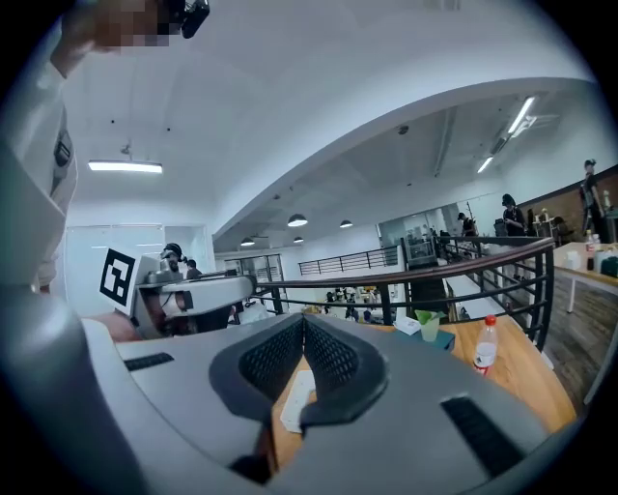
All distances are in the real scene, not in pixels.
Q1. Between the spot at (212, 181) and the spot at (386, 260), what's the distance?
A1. about 7.08 m

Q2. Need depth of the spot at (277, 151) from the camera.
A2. about 1.62 m

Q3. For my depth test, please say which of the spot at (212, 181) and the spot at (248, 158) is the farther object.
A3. the spot at (212, 181)

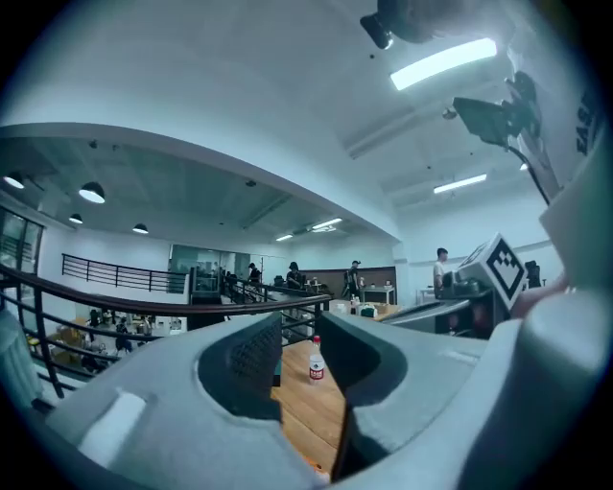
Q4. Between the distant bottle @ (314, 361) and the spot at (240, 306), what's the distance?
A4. about 0.71 m

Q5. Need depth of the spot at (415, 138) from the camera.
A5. about 2.00 m

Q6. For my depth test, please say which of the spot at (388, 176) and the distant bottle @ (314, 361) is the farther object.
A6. the spot at (388, 176)

